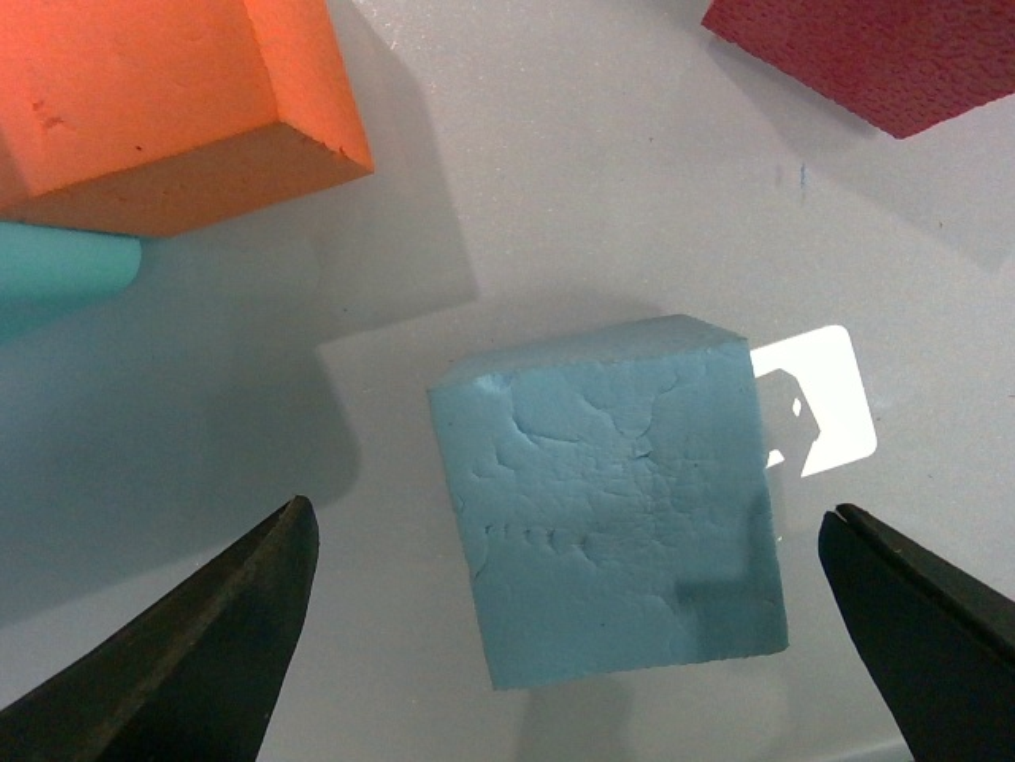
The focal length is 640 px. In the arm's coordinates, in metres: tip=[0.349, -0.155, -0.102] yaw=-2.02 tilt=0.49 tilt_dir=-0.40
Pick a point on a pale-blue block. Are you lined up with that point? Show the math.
Pale-blue block: at (609, 507)
Going straight down, the gripper lands at: (557, 510)
Gap right in the picture ≈ 0.009 m
Gap up in the picture ≈ 0.001 m
Picture right, in the arm's axes = (cos(yaw), sin(yaw)) = (cos(-2.02), sin(-2.02)) = (-0.434, -0.901)
Picture up, in the arm's axes = (-sin(yaw), cos(yaw)) = (0.901, -0.434)
Move = gap right * picture right + gap up * picture up = 0.009 * (-0.434, -0.901) + 0.001 * (0.901, -0.434) = (-0.003, -0.009) m
Goal = tip + move = (0.349, -0.155) + (-0.003, -0.009) = (0.346, -0.164) m
Length of the move = sqrt((-0.003)^2 + (-0.009)^2) = 0.009 m
Lined up (within 0.02 m)? 0.009 < 0.02, so yes
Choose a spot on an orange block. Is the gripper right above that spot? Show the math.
Orange block: at (157, 94)
Going straight down, the gripper lands at: (557, 510)
Gap right in the picture ≈ -0.071 m
Gap up in the picture ≈ 0.071 m
Picture right, in the arm's axes = (cos(yaw), sin(yaw)) = (cos(-2.02), sin(-2.02)) = (-0.434, -0.901)
Picture up, in the arm's axes = (-sin(yaw), cos(yaw)) = (0.901, -0.434)
Move = gap right * picture right + gap up * picture up = -0.071 * (-0.434, -0.901) + 0.071 * (0.901, -0.434) = (0.095, 0.033) m
Goal = tip + move = (0.349, -0.155) + (0.095, 0.033) = (0.444, -0.122) m
Length of the move = sqrt(0.095^2 + 0.033^2) = 0.101 m
Lined up (within 0.02 m)? 0.101 >= 0.02, so no
